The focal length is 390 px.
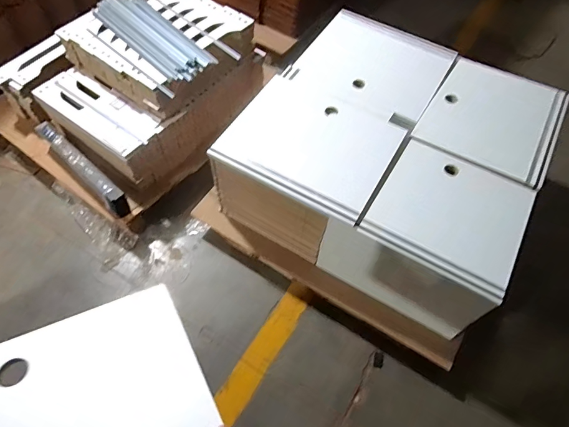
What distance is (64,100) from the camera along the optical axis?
168.9 cm

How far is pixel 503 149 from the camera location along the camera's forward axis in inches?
57.93

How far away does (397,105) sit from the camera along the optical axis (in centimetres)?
158.2

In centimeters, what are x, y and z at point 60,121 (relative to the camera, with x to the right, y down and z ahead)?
(-97.8, -40.0, 168.4)

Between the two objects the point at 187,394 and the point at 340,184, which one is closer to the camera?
the point at 187,394

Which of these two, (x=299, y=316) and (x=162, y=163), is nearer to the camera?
(x=299, y=316)

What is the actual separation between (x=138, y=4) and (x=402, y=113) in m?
1.29

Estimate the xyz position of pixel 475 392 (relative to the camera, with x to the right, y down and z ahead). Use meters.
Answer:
(0.897, 0.844, 1.810)

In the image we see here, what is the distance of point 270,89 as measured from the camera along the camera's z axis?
1519 mm

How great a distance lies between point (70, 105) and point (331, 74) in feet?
3.72

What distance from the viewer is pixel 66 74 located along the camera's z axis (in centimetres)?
174.8

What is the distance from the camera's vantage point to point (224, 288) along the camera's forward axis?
165.9cm

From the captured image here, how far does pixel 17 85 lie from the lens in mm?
1728

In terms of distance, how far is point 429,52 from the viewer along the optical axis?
1.78 m

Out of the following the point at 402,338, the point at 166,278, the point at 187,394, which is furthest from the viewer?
the point at 166,278

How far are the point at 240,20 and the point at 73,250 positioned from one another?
123.8cm

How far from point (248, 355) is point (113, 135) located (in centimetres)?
104.5

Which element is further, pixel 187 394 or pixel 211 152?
pixel 211 152

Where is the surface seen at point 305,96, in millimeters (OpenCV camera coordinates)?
(82, -458, 1545)

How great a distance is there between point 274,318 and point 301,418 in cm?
38.7

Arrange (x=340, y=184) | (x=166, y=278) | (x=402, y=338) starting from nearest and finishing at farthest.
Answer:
1. (x=340, y=184)
2. (x=402, y=338)
3. (x=166, y=278)

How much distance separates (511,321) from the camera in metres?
1.79

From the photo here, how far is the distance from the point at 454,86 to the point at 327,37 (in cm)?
58.9
